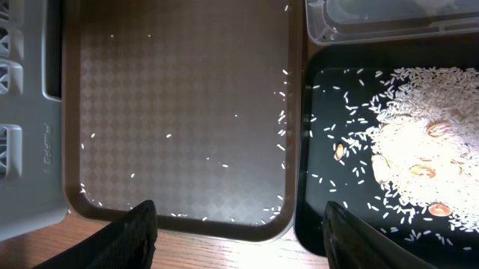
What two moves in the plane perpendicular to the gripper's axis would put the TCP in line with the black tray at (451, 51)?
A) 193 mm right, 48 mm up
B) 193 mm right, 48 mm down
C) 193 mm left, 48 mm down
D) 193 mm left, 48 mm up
A

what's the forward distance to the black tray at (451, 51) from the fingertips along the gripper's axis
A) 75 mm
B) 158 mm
B

